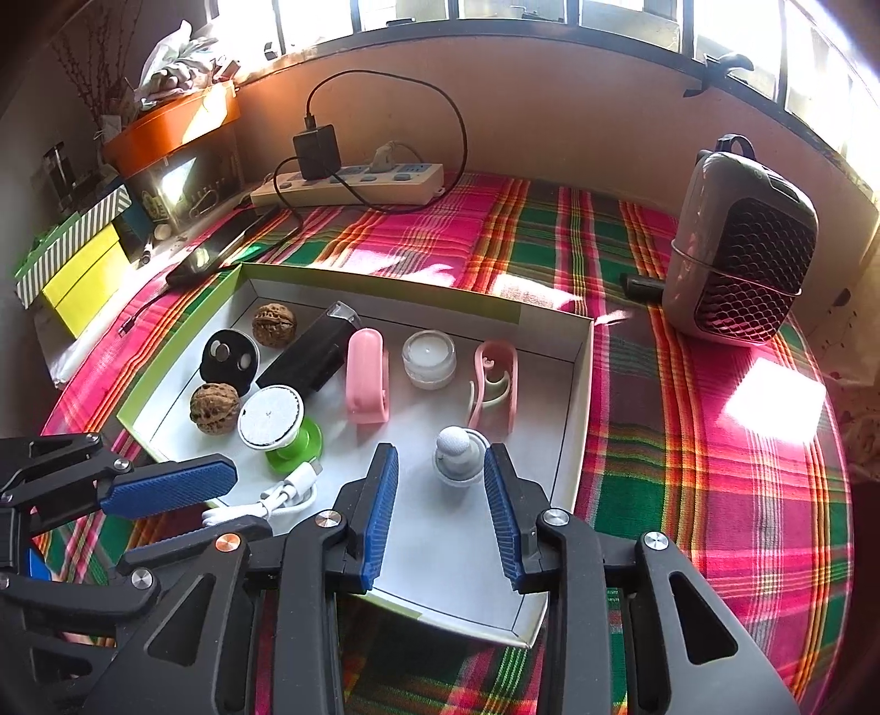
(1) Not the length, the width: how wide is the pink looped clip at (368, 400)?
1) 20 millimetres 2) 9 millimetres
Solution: 1) 20 millimetres
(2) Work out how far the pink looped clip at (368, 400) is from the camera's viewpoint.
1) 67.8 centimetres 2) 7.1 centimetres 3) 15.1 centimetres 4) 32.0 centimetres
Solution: 3) 15.1 centimetres
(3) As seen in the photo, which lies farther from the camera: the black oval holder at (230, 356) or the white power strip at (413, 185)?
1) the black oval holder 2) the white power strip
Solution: 2) the white power strip
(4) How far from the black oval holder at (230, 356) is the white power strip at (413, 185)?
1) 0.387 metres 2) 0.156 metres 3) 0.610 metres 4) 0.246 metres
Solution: 4) 0.246 metres
